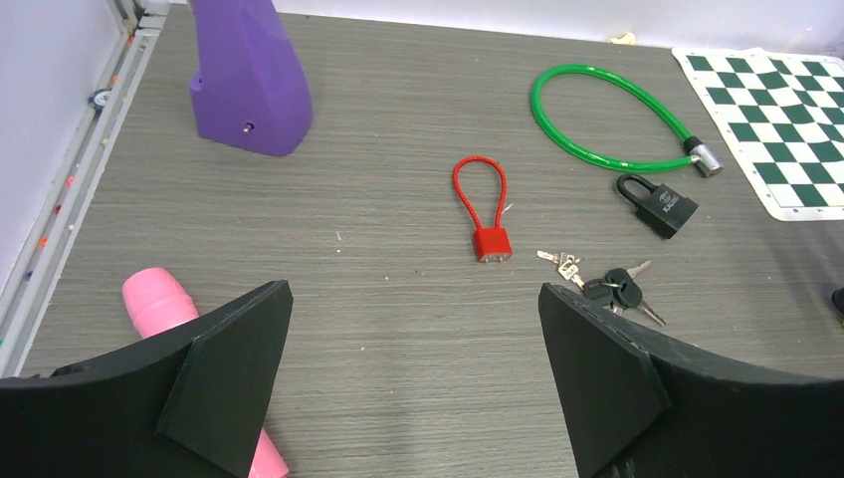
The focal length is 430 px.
<question>A point further along the ray from the black padlock located at column 666, row 209 past the pink cylinder located at column 159, row 303 lies on which side of the pink cylinder located at column 159, row 303, left or right?</question>
<answer>left</answer>
<question>Which side of the image, left or right, is nearer to the pink cylinder located at column 159, row 303?</question>
<answer>left</answer>
<question>Nudging the black padlock located at column 666, row 209 sideways with fingers on its left side in the camera's view: away from the gripper or toward the gripper?</question>
<answer>away from the gripper</answer>
<question>If you read the image row by row starting at the bottom edge, which of the pink cylinder located at column 159, row 303 or the black padlock located at column 666, row 209 comes up first?</question>
<answer>the pink cylinder</answer>
